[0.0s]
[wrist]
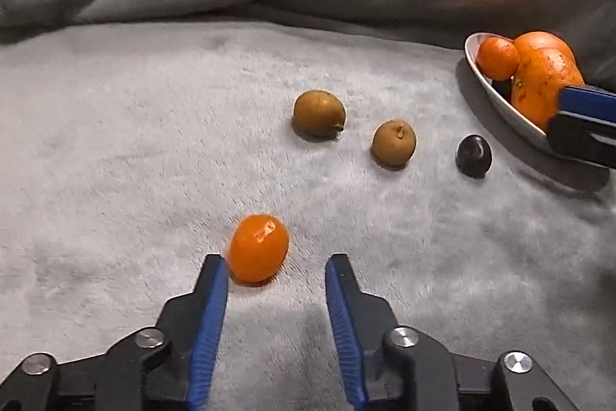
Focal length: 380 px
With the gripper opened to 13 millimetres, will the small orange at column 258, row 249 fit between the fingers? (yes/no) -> No
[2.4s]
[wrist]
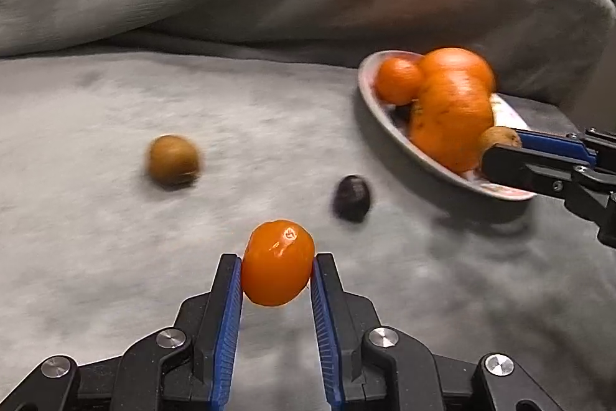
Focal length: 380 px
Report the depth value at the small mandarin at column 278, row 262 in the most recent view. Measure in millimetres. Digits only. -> 112
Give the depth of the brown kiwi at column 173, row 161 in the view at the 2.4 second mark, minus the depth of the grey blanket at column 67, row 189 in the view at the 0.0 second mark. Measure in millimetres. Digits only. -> 25
